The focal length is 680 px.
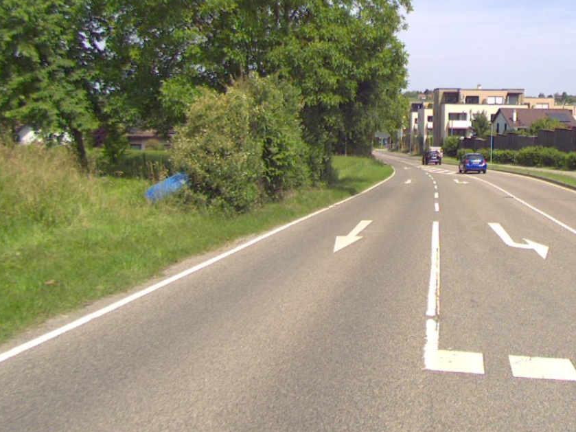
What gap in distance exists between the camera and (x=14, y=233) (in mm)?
9085

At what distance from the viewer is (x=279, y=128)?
1696cm

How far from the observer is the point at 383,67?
21.0 m

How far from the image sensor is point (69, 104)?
2167 centimetres

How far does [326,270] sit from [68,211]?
4.47 m

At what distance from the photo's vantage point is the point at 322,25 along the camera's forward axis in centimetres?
2146

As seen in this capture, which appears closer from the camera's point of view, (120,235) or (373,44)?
(120,235)

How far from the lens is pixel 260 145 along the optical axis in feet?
53.0

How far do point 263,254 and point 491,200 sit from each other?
12822mm

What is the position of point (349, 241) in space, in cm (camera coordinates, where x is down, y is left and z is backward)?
(40, -103, -1119)

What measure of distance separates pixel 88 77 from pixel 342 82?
859cm

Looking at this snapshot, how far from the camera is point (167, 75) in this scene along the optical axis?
74.6ft

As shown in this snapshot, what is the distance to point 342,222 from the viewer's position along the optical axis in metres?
14.2

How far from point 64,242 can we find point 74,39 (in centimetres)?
1814

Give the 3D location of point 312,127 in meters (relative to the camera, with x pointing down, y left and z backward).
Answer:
(-2.71, -0.81, -21.68)

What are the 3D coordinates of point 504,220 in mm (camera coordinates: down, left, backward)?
(111, -4824, -14753)

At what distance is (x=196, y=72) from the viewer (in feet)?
78.9

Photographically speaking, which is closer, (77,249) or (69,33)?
(77,249)

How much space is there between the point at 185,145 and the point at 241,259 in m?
5.01

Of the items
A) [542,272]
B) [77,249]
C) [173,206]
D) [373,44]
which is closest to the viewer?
[542,272]

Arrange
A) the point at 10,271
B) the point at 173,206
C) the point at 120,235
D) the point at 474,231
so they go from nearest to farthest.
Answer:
the point at 10,271 < the point at 120,235 < the point at 474,231 < the point at 173,206

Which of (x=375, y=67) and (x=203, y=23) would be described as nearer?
(x=375, y=67)

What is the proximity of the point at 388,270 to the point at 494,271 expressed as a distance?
1.32m
